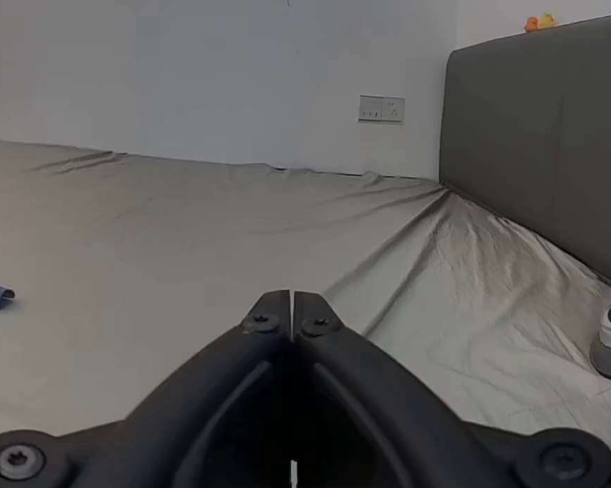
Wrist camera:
When you look at this picture and think about how far things are from the camera, which would you say is nearer, pixel column 555, row 332 or pixel column 587, row 222?
Pixel column 555, row 332 and pixel column 587, row 222 differ in depth, and the closer of them is pixel column 555, row 332.
Looking at this photo, is pixel column 268, row 95 farther from the camera than pixel column 380, row 256?
Yes.
What is the direct line distance between pixel column 568, row 223 and pixel column 164, row 405?
The real-world distance between pixel column 568, row 223 and pixel column 164, row 405 is approximately 87.1 cm.
Give the depth of pixel column 194, row 340 relative to the camera.
The image puts pixel column 194, row 340 at a depth of 47.1 cm.
How far from the camera would you say pixel column 164, row 405 is?
Measured from the camera, pixel column 164, row 405 is 6.9 cm away.
Where along the depth axis is pixel column 568, row 223, counting from the camera?
The distance from the camera to pixel column 568, row 223 is 72.4 cm.
